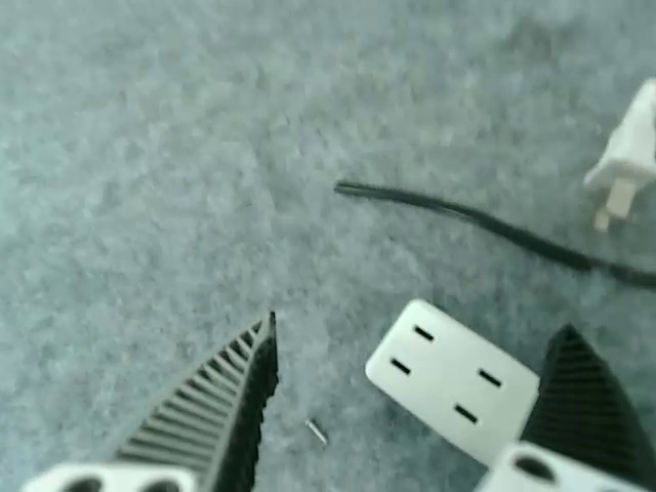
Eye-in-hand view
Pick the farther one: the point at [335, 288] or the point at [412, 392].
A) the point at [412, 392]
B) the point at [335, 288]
B)
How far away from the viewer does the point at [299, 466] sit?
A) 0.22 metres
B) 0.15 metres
B)
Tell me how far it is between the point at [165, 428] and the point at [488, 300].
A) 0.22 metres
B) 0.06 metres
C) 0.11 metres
C)
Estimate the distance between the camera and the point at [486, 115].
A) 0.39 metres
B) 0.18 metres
B)
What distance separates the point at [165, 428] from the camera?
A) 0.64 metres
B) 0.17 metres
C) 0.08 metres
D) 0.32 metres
C)
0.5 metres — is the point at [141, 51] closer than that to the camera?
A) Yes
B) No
A)
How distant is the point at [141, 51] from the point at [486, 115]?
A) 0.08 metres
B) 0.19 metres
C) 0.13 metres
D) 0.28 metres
B)
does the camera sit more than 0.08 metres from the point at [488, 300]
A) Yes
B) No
A)
